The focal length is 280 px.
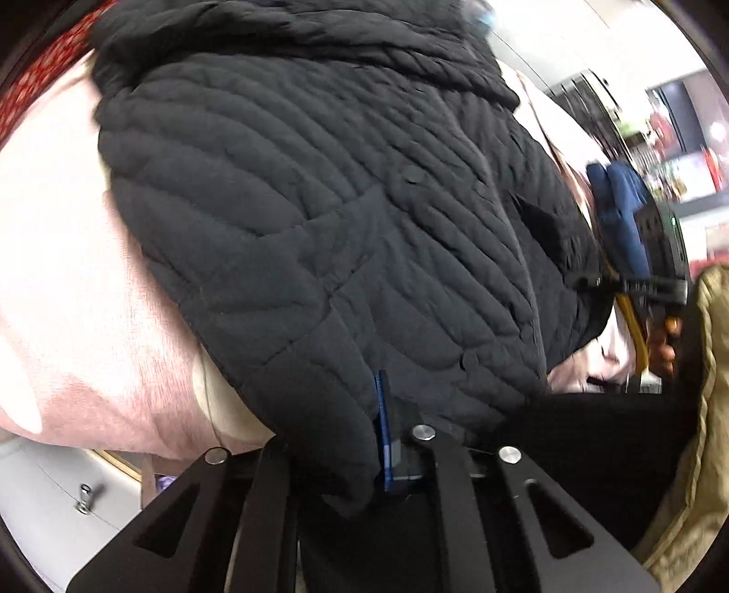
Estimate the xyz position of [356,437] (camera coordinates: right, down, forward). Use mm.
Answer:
(-2, 39, 78)

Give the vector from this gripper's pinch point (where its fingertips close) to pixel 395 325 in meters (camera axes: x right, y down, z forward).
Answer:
(0.016, -0.025, 0.008)

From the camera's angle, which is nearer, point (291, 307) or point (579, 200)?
point (291, 307)

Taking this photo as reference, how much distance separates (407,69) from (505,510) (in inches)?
12.10

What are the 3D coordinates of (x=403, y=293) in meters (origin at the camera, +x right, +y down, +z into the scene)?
(0.020, -0.007, 0.141)

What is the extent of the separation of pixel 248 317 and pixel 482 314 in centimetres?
12.7

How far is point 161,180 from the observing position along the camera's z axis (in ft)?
0.268

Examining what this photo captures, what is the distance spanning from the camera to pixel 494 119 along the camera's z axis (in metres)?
0.236

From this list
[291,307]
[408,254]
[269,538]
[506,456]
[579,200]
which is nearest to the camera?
[269,538]

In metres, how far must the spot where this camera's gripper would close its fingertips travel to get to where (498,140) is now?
0.269

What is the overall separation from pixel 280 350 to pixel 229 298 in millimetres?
24

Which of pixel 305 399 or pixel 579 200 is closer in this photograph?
pixel 305 399

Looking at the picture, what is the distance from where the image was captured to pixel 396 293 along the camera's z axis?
14.0 cm

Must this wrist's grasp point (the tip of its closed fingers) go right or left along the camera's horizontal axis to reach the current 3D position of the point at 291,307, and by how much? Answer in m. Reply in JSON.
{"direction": "left", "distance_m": 0.023}

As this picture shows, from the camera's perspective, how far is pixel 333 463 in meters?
0.074

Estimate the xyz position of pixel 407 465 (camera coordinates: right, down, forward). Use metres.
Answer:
(0.013, 0.046, 0.071)

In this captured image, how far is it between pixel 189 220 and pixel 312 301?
0.055 m

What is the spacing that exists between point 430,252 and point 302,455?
0.118 m

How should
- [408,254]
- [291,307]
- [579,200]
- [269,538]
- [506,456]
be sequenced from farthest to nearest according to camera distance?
[579,200] → [408,254] → [291,307] → [506,456] → [269,538]

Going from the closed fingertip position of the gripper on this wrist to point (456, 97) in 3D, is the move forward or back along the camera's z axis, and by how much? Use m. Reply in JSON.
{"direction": "forward", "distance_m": 0.092}

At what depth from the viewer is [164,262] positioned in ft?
0.268

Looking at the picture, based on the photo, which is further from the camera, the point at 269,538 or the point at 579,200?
the point at 579,200

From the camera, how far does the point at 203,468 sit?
6.0cm

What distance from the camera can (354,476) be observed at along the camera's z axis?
0.240 feet

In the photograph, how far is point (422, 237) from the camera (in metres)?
0.149

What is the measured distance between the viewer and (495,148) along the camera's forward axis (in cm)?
22.8

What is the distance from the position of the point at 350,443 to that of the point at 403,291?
0.277ft
